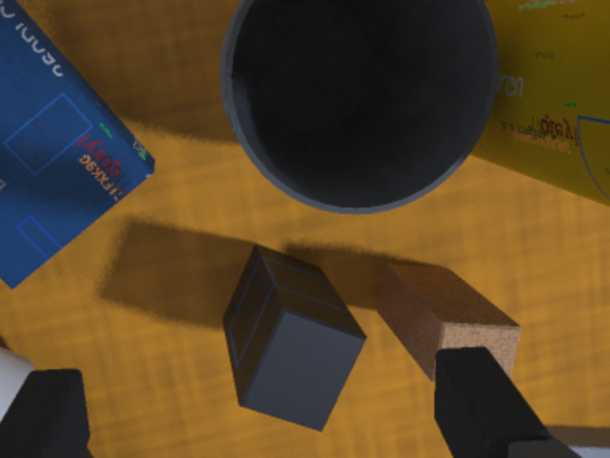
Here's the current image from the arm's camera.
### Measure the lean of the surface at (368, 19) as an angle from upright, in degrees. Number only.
23

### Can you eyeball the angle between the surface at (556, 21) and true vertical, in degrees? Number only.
0

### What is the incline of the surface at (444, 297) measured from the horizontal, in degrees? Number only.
90

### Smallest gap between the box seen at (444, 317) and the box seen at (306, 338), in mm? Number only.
24

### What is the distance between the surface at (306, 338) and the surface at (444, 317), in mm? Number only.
44

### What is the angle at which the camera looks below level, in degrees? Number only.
70

